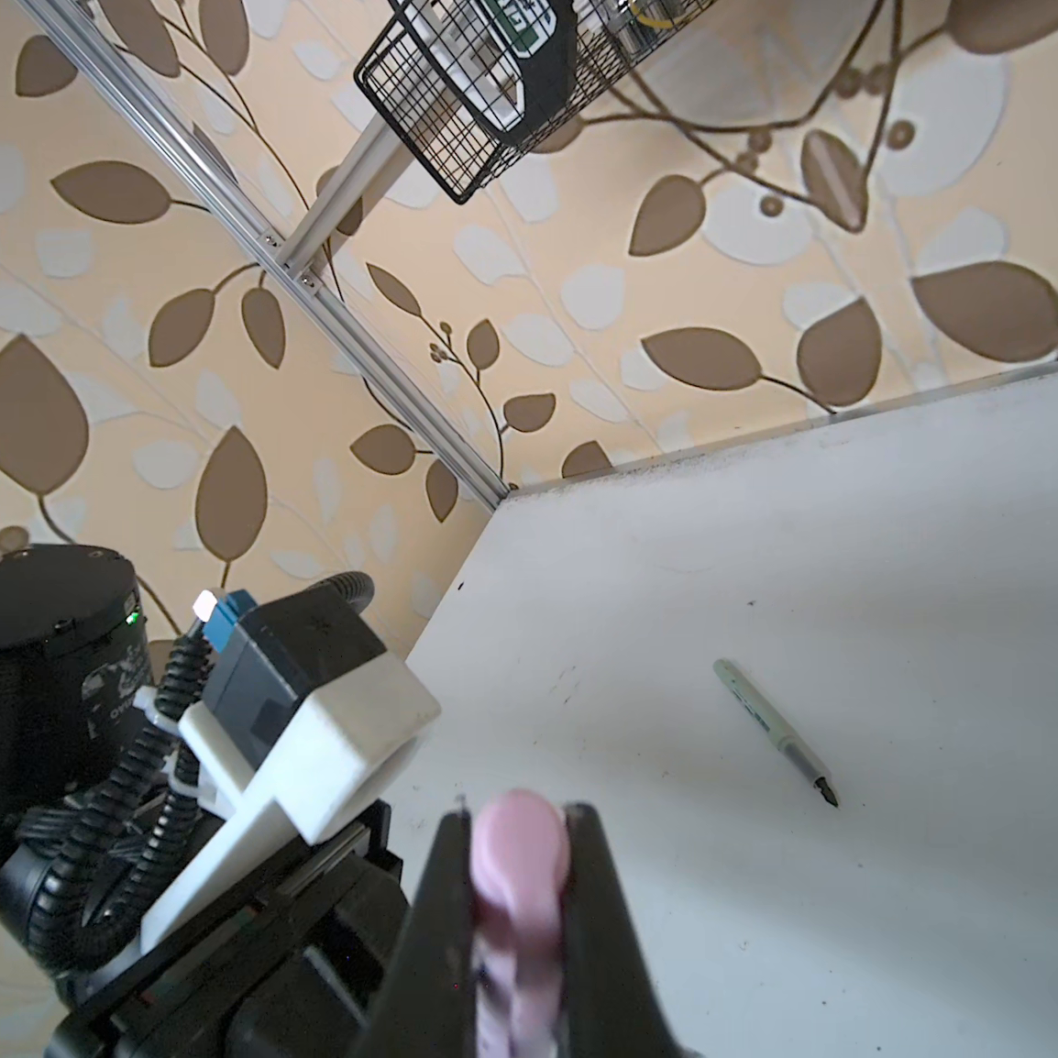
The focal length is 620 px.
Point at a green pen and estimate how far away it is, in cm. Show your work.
Location: (785, 736)
Opposite edges: (715, 661), (836, 796)
Span in the image = √((836 − 715)² + (796 − 661)²) = 181 px
Physical span ≈ 11.1 cm
Distance from the camera = focal length × physical span ÷ span in the image = 620 × 11.1 ÷ 181 = 38.0 cm
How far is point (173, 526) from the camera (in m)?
0.727
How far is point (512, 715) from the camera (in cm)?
56.3
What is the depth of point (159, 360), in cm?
73.7
